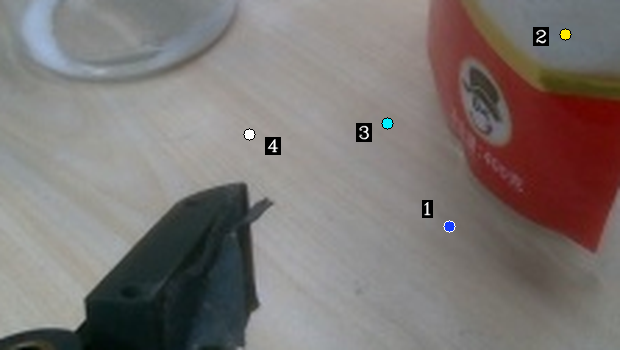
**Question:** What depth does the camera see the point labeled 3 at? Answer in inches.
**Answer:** 7.6 in

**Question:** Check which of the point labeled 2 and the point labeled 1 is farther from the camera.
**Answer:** the point labeled 1

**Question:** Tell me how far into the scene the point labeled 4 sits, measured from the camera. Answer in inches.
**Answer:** 7.7 in

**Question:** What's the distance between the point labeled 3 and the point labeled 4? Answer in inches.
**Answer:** 1.7 in

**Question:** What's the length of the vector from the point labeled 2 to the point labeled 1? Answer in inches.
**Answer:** 2.8 in

